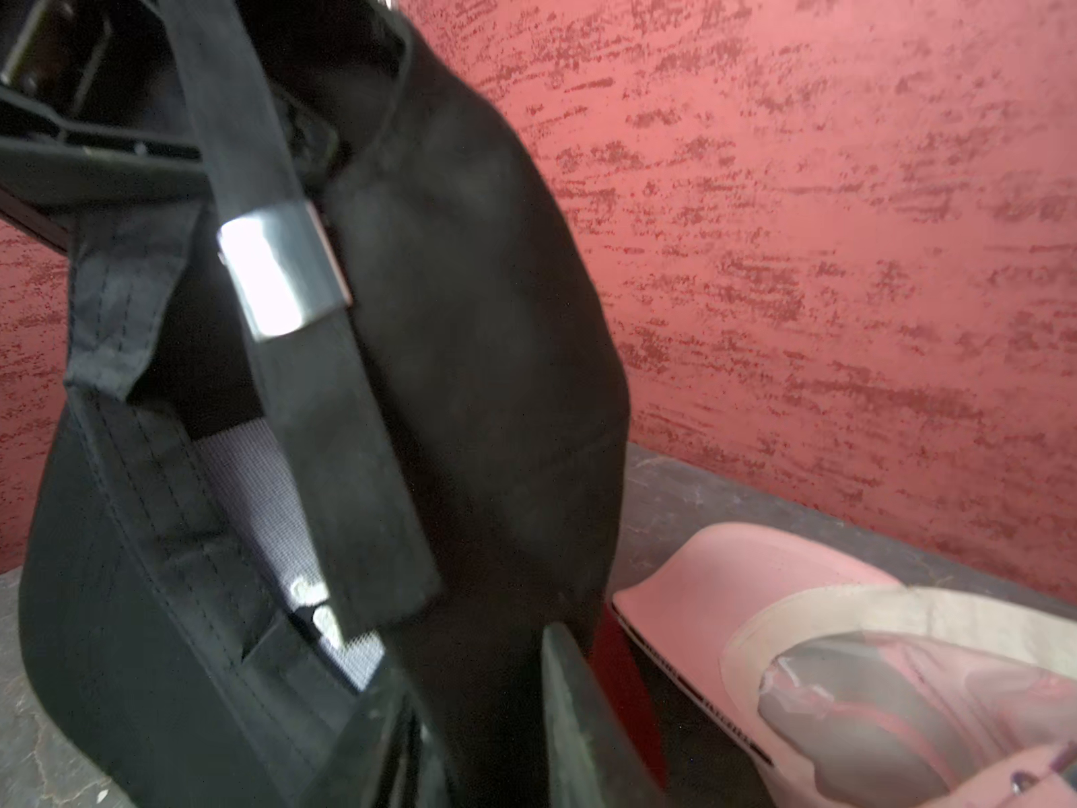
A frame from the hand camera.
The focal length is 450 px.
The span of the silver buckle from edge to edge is 0.017 m.
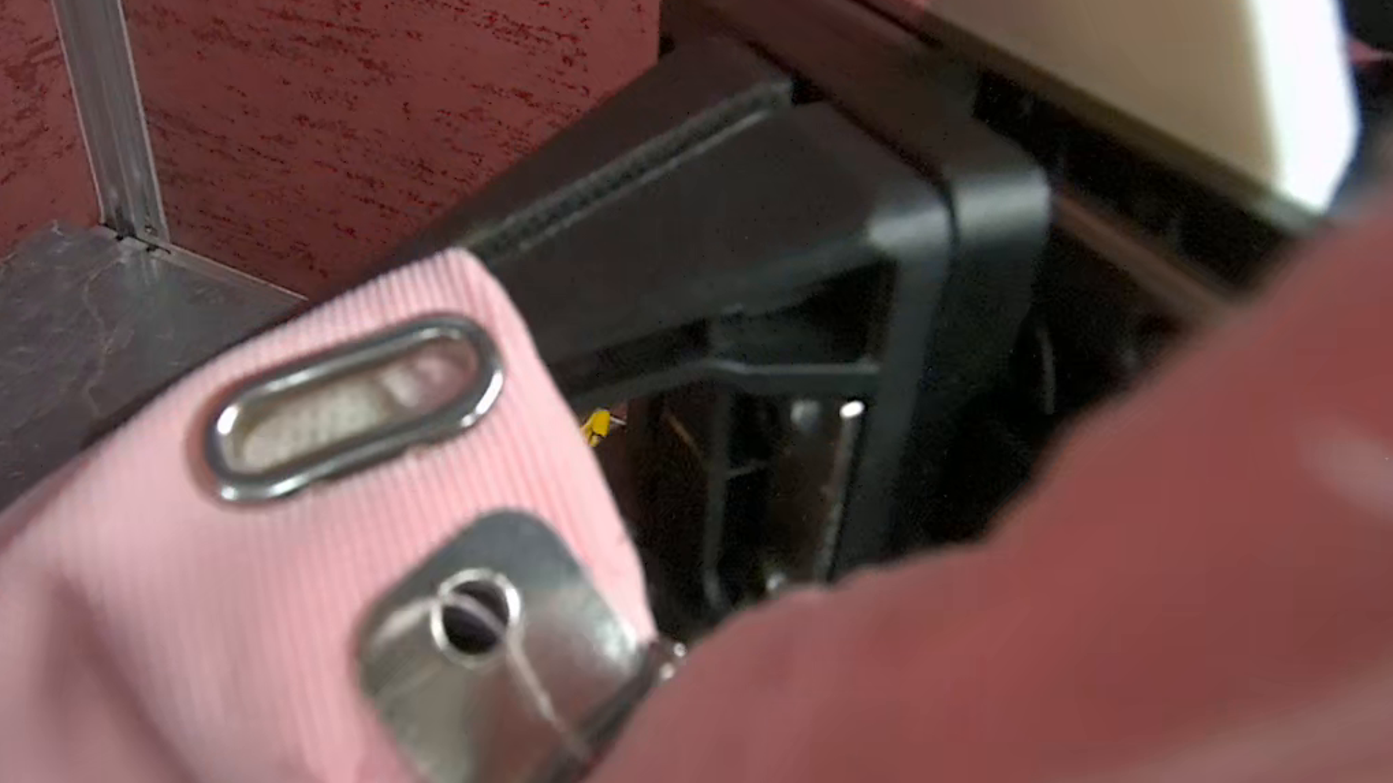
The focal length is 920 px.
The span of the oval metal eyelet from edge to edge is 0.011 m.
